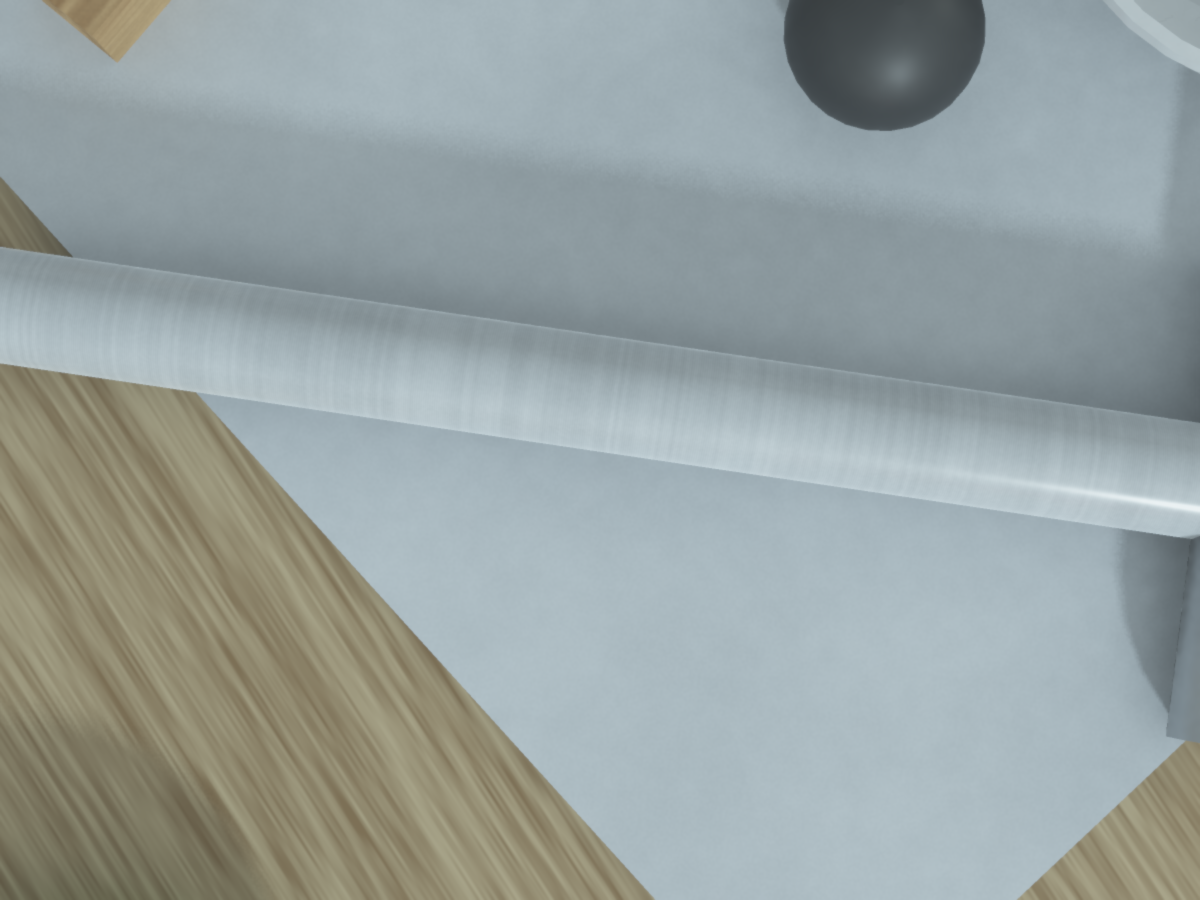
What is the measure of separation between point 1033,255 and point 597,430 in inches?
4.25

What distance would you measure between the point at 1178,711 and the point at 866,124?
141 millimetres

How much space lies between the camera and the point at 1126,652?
0.432 m

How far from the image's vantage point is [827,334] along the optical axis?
0.438 m

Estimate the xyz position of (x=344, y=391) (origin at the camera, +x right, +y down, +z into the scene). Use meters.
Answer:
(-0.054, -0.012, 0.415)

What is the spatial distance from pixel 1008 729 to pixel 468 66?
0.624 ft

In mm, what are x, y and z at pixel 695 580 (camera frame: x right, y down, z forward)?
(21, 29, 434)

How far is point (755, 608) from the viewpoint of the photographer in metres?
0.433

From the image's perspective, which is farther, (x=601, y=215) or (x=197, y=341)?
(x=601, y=215)

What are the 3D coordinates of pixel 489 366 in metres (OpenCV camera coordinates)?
(-0.023, -0.018, 0.412)

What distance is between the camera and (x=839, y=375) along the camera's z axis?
16.43 inches

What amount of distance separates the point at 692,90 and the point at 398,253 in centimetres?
7.6

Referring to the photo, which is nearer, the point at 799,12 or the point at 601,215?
the point at 799,12

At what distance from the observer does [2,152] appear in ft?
1.447

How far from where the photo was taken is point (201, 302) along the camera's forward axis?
41.4cm

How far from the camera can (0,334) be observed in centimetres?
41.5

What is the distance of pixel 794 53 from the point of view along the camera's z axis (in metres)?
0.415

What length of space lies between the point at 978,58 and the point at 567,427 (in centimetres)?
11.6

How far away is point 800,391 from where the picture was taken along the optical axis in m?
0.412

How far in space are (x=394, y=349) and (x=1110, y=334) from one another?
0.521 ft
